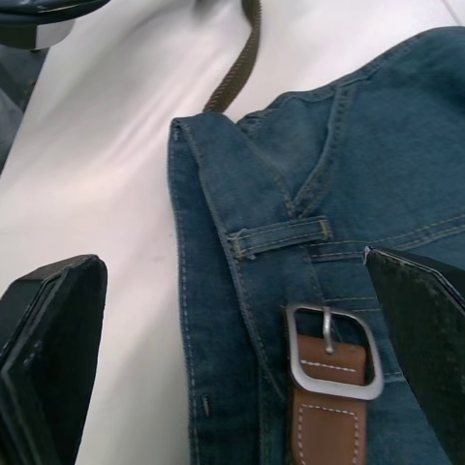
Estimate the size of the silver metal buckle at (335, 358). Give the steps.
True size: about 3.5 cm
Opposite edges: (331, 308), (338, 395)
Size in pixels = sqrt((338 - 331)^2 + (395 - 308)^2) = 87 px
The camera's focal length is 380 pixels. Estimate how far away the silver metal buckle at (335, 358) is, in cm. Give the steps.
Depth = focal length * true size / size in pixels = 380 * 3.5 / 87 = 15.3 cm
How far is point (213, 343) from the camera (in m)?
0.17
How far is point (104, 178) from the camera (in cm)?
28.0
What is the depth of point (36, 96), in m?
0.36
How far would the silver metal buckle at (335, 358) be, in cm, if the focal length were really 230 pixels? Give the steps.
Depth = focal length * true size / size in pixels = 230 * 3.5 / 87 = 9.3 cm
